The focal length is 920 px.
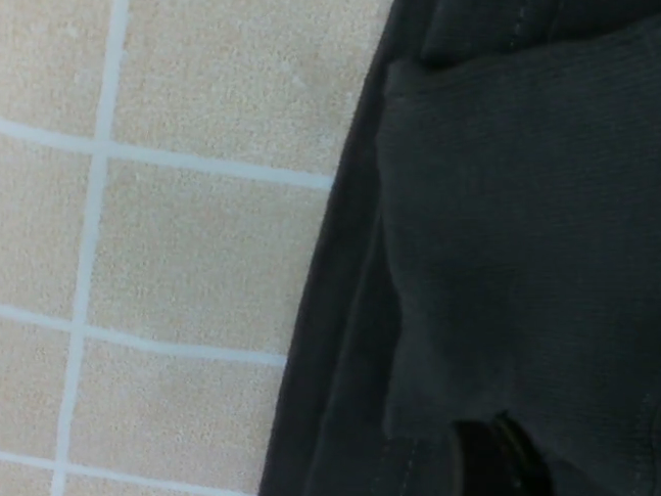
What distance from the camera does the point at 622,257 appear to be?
0.566 feet

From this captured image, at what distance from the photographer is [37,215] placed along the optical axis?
17.2cm

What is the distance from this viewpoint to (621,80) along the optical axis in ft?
0.529

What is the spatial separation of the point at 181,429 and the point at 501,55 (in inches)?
3.95

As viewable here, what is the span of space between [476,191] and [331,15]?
0.040m

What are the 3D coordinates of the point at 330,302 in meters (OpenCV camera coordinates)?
(0.000, 0.011, 0.182)

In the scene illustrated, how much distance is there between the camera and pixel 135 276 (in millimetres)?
179

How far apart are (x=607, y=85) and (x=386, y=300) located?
5.6 cm

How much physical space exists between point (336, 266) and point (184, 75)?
4.6 cm

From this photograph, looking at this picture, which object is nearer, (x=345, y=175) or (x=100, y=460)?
(x=345, y=175)

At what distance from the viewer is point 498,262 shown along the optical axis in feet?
0.569

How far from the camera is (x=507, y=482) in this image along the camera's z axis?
0.321 ft

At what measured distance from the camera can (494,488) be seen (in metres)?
0.096

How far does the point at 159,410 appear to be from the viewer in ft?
0.633

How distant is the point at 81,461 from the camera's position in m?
0.198

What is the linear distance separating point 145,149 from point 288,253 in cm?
3.4

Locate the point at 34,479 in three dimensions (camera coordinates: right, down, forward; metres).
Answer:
(-0.065, 0.051, 0.200)

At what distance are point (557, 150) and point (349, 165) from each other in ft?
0.120

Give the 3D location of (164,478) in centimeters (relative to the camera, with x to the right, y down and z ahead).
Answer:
(-3.6, 5.1, 20.1)

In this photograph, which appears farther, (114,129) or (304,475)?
(304,475)
